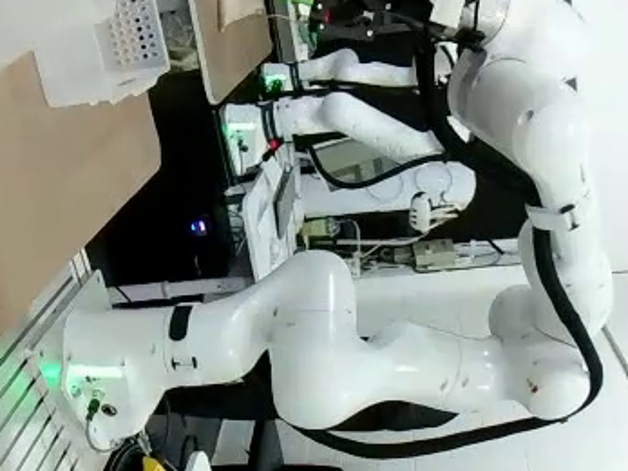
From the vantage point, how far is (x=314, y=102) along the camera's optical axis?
1901mm

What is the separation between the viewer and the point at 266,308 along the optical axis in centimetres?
81.8

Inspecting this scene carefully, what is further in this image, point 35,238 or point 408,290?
point 408,290

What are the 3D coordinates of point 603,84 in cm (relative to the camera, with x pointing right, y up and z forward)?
(199.5, 109.2, 418.1)

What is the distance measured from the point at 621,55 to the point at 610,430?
2.538 m

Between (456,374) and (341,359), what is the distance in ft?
0.502

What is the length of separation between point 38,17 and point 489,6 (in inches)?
16.16

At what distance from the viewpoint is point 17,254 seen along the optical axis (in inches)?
21.12

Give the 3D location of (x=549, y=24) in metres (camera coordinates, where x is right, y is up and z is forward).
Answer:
(0.244, 0.225, 0.634)

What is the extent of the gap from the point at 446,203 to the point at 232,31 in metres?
1.509

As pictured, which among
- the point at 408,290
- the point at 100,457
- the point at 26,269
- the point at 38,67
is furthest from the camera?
the point at 408,290

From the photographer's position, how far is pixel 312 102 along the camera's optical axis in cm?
190.1

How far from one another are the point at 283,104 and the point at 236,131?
0.162 meters

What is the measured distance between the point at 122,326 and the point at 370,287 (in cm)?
401.0

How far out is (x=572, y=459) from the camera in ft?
9.756

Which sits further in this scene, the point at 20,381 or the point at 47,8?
the point at 20,381

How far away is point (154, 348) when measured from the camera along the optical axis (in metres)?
0.811

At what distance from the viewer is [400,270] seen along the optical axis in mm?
4933

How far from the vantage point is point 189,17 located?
67.76 inches

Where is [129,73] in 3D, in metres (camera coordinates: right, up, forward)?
(-0.223, 0.203, 0.769)

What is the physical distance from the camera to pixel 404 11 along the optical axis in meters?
0.597

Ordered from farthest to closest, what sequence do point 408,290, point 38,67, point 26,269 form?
point 408,290, point 38,67, point 26,269

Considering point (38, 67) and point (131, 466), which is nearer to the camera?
point (38, 67)
